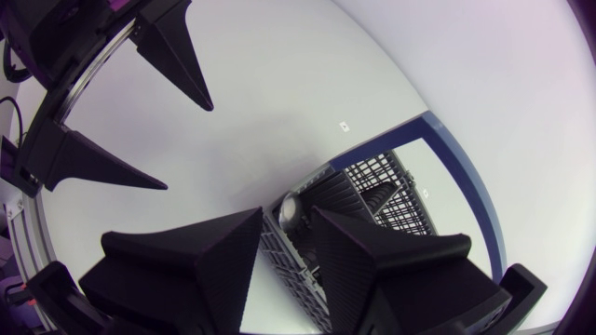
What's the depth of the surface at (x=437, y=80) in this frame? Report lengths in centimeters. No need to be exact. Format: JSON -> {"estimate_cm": 48}
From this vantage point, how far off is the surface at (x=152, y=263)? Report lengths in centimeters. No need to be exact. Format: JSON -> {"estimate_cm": 4}
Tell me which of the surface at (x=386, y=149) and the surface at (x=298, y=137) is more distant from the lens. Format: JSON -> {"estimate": "surface at (x=298, y=137)"}
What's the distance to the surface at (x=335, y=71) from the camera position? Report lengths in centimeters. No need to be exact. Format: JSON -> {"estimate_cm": 41}
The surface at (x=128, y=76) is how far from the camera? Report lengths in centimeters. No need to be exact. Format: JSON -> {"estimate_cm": 25}
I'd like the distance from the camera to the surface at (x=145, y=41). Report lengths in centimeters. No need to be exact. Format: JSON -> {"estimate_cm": 10}
